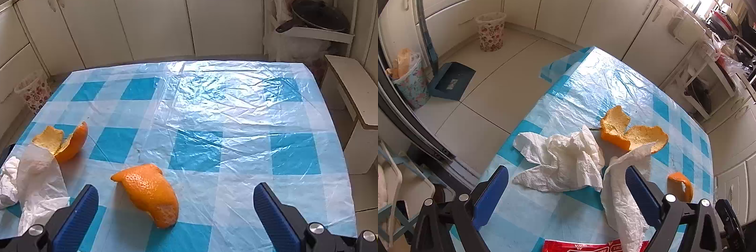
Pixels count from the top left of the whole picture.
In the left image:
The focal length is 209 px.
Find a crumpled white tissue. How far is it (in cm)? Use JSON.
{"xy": [5, 187], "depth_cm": 20.0}
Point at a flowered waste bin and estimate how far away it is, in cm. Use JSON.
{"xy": [33, 93], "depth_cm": 98.3}
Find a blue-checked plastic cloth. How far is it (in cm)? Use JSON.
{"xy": [227, 114], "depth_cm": 26.3}
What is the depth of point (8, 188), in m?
0.203
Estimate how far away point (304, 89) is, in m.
0.264
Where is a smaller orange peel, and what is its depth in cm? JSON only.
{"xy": [150, 192], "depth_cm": 17.7}
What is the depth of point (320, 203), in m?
0.157
